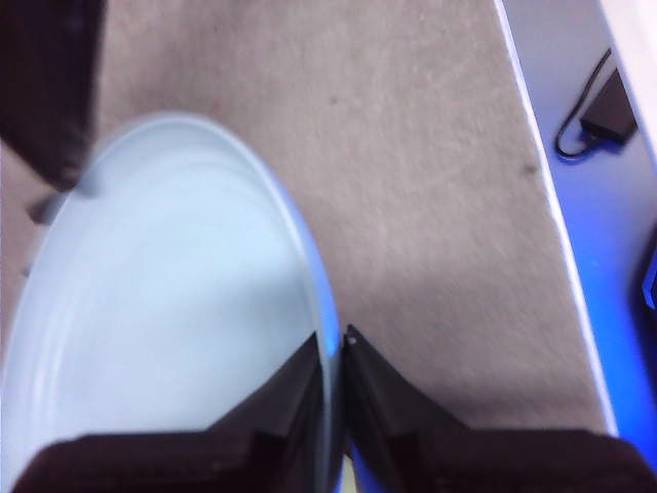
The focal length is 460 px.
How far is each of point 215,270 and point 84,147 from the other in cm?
6.4

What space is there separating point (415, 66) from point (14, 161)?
0.577 meters

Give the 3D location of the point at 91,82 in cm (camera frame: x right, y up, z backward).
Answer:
(-8.7, 5.9, -16.7)

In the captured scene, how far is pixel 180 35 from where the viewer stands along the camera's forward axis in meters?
0.492

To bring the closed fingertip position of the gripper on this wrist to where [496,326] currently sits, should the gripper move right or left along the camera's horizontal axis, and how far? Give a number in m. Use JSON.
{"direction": "right", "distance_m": 0.091}

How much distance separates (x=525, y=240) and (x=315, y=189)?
0.156 meters

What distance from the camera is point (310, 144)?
0.366 meters

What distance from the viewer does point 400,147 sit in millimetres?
324

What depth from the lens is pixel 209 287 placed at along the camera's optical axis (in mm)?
183

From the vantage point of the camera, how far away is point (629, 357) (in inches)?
32.68

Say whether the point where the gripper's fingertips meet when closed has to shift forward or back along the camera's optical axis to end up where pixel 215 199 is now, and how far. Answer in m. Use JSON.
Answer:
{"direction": "forward", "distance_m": 0.058}

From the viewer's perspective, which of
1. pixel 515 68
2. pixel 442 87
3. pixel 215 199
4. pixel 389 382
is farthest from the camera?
pixel 442 87

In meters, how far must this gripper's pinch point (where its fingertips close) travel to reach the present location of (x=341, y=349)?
0.013

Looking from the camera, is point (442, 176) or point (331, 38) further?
point (331, 38)

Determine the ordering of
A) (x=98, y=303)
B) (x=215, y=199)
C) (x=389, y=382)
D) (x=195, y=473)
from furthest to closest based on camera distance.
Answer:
1. (x=98, y=303)
2. (x=215, y=199)
3. (x=389, y=382)
4. (x=195, y=473)

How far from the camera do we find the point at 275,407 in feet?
0.284

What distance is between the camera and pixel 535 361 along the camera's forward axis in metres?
0.252

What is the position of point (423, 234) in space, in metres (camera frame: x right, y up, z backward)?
(0.056, 0.008, -0.301)

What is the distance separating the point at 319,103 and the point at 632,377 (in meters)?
0.780

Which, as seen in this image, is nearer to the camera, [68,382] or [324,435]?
[324,435]

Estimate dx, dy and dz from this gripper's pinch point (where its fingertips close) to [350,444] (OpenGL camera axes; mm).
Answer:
(4, -29, 0)

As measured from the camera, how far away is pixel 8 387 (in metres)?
0.213

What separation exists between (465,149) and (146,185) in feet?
0.632

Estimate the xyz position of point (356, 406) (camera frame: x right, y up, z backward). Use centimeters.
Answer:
(0.4, -3.4, -9.9)

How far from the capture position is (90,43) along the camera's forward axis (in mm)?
164

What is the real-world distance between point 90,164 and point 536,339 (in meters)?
0.241

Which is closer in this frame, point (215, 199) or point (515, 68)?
point (215, 199)
